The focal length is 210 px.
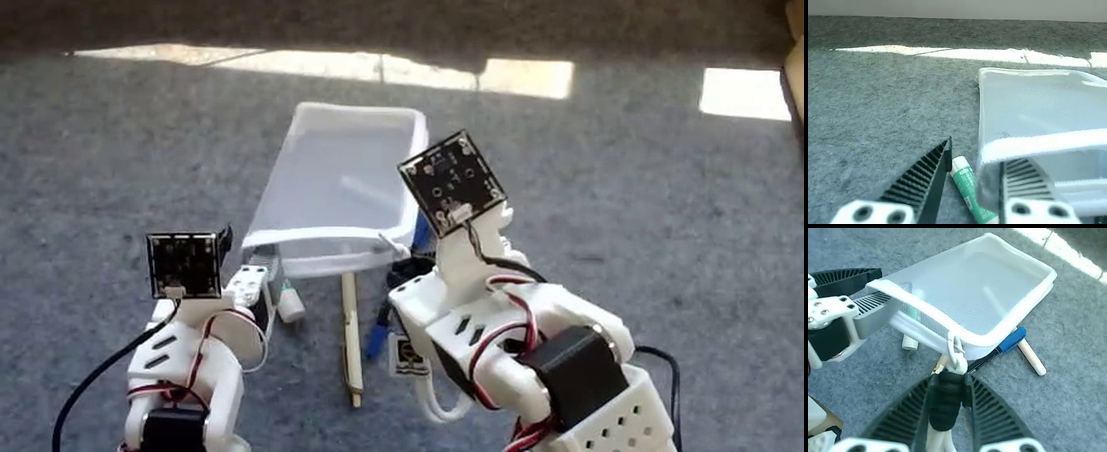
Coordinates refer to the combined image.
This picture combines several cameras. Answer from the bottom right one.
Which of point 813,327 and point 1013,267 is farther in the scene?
point 1013,267

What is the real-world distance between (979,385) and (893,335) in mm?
203

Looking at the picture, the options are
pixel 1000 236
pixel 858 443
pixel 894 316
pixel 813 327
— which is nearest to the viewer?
pixel 858 443

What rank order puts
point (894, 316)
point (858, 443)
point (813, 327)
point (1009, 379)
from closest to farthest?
point (858, 443)
point (813, 327)
point (894, 316)
point (1009, 379)

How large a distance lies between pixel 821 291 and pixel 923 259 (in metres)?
0.183

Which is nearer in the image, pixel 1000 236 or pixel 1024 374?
pixel 1024 374

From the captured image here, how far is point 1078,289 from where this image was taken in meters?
0.306

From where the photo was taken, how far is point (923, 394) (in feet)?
0.348

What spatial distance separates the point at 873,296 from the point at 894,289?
20mm

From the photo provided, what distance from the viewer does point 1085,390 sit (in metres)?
0.261

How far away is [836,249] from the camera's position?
33.1 cm

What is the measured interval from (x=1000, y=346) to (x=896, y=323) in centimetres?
12.8

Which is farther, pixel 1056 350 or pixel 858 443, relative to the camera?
pixel 1056 350

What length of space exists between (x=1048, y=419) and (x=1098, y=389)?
0.076 meters

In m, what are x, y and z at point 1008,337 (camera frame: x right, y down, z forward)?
(0.057, -0.004, 0.264)

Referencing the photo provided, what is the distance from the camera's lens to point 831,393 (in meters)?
0.263

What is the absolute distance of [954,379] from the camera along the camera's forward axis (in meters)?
0.118

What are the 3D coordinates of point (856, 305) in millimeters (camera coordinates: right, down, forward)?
(-78, -25, 156)

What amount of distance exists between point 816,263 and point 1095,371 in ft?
1.405

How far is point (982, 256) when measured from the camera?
312mm

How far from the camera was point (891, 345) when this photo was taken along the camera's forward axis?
0.925 feet

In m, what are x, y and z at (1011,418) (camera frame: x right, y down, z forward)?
(0.021, 0.033, 0.089)

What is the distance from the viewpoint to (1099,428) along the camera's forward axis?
0.245 metres
